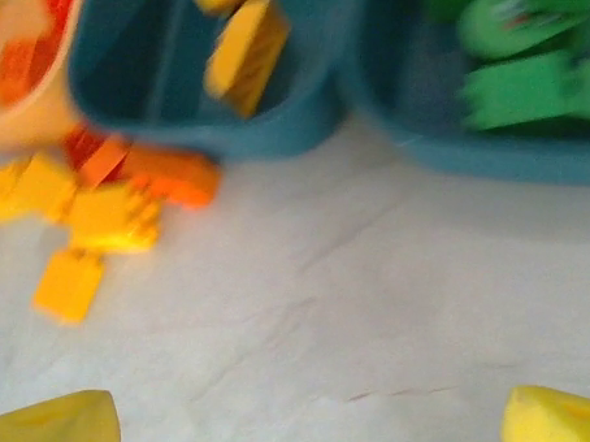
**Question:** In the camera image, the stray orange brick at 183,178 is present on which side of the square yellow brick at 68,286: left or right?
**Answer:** Right

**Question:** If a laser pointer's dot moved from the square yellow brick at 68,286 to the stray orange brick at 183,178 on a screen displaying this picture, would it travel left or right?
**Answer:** Right

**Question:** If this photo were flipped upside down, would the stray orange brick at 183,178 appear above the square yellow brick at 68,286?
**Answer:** No

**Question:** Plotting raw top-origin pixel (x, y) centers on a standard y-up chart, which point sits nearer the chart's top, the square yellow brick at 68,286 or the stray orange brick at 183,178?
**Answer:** The square yellow brick

